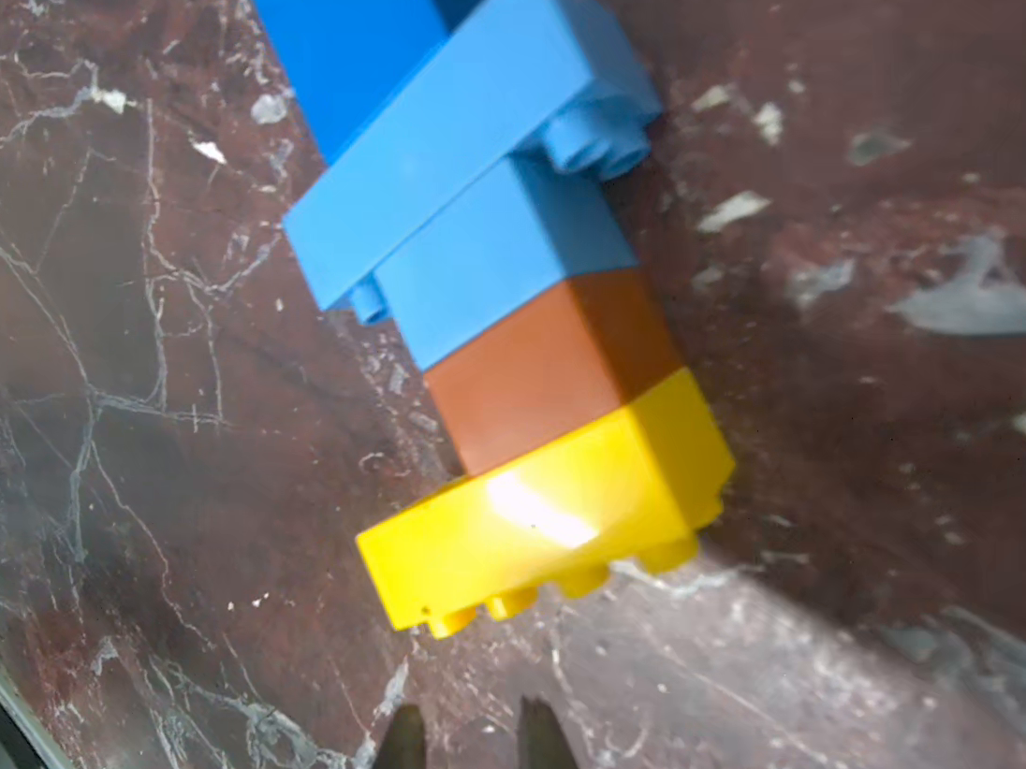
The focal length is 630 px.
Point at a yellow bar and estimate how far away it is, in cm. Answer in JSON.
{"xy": [617, 491], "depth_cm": 9.2}
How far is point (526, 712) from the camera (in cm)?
9.1
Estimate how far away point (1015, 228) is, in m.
0.087
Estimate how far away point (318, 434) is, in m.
0.174
